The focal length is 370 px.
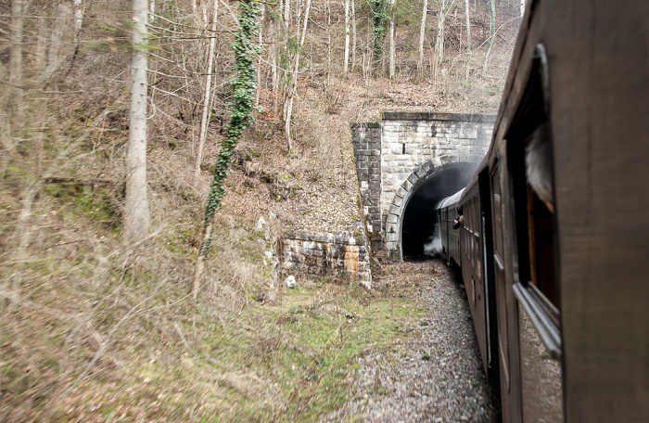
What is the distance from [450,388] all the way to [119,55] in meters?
9.59

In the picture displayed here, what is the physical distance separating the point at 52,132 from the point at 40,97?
0.51 meters

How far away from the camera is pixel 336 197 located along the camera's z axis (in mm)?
14180

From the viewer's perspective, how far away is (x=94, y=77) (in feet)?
27.8

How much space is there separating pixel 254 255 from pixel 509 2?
3758 centimetres

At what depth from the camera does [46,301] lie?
181 inches

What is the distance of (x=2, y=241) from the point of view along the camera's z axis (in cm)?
464

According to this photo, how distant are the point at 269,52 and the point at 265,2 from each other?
6.83 m

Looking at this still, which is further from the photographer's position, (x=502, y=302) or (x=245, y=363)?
(x=245, y=363)

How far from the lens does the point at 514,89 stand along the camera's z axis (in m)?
1.95

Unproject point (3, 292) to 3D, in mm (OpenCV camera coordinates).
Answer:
(-3335, 842, 3887)

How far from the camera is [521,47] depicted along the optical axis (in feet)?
5.56

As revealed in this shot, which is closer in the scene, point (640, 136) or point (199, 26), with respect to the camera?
point (640, 136)

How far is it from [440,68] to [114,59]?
2311 cm

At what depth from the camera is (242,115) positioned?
8078mm

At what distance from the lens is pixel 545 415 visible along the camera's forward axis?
4.86ft

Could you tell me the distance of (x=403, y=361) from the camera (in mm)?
5887

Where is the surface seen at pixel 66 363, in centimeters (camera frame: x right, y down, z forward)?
(-277, 163, 402)

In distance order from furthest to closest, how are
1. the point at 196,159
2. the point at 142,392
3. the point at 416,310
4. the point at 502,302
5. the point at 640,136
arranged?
the point at 196,159, the point at 416,310, the point at 142,392, the point at 502,302, the point at 640,136

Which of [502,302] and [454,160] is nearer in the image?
[502,302]

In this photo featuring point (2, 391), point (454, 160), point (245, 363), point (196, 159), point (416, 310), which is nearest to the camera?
point (2, 391)

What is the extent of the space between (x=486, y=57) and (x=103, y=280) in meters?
27.6

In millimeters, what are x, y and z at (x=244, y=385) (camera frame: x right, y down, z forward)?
(-1117, 2421, 5215)
